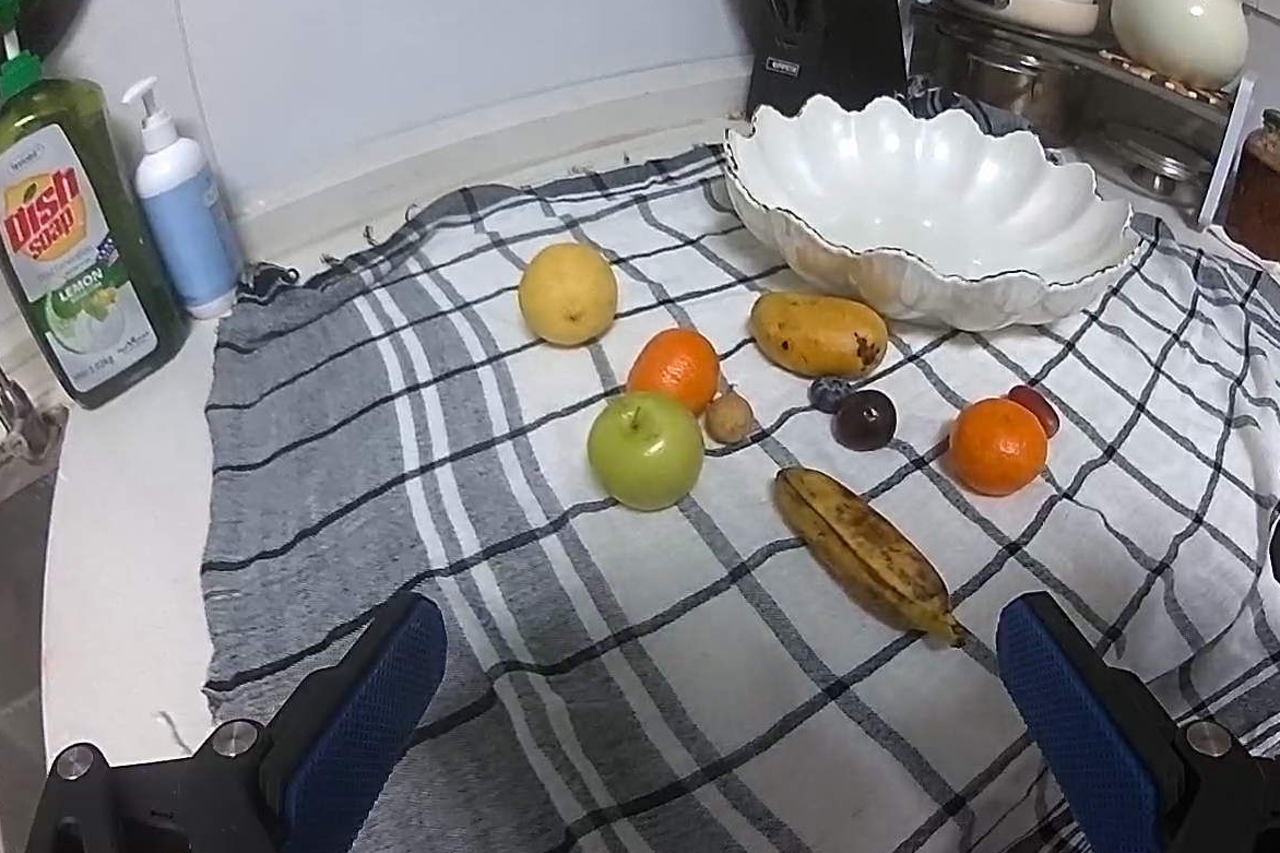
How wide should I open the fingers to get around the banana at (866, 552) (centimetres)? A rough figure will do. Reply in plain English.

The width of the banana at (866, 552) is 3 centimetres.

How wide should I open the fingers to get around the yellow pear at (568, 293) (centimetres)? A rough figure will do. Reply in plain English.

The width of the yellow pear at (568, 293) is 5 centimetres.

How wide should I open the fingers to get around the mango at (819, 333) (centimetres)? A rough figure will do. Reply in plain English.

The width of the mango at (819, 333) is 5 centimetres.

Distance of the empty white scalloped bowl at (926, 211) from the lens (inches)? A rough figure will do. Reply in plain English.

From the viewpoint of this photo, the empty white scalloped bowl at (926, 211) is 20 inches away.

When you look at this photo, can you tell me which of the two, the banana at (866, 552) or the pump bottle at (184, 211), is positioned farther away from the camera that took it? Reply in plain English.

Of the banana at (866, 552) and the pump bottle at (184, 211), the one farther from the camera is the pump bottle.

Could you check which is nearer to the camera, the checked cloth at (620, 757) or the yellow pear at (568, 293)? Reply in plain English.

Of the two, the checked cloth at (620, 757) and the yellow pear at (568, 293), the one nearest the camera is the checked cloth.

